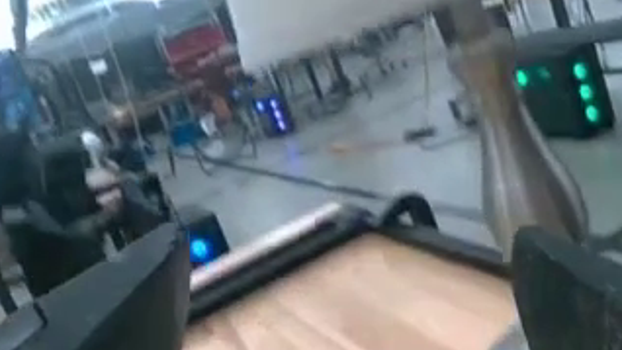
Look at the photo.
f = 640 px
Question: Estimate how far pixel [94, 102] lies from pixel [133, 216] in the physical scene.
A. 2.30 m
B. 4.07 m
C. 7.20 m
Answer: B. 4.07 m

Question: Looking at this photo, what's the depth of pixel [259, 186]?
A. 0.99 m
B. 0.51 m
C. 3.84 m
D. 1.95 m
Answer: C. 3.84 m

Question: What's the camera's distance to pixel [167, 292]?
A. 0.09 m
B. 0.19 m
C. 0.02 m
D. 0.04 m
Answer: A. 0.09 m

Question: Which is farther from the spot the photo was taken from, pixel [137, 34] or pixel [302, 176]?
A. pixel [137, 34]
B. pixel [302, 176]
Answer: A. pixel [137, 34]

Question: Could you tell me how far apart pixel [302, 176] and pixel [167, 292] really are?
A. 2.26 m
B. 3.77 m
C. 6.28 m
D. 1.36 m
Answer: B. 3.77 m

